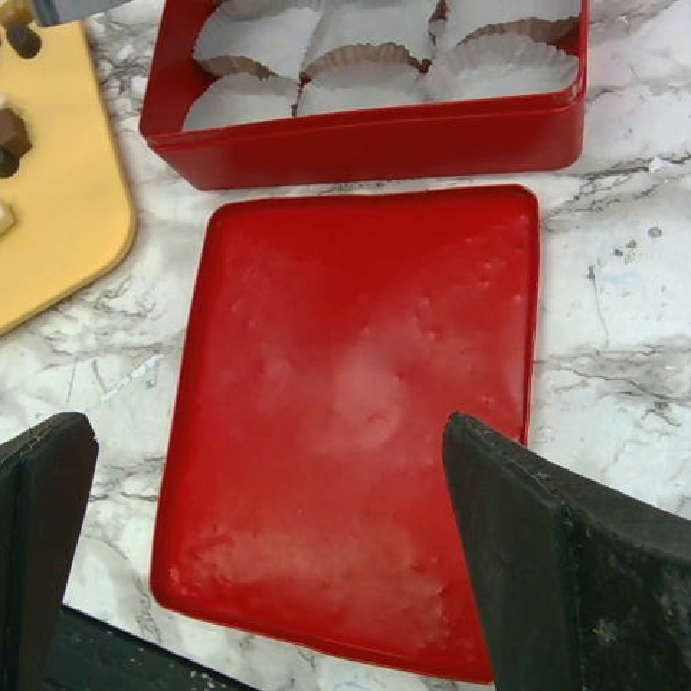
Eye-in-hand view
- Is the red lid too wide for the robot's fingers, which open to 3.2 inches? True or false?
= True
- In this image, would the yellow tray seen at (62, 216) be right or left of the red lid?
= left
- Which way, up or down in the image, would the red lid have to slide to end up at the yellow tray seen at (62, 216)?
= up
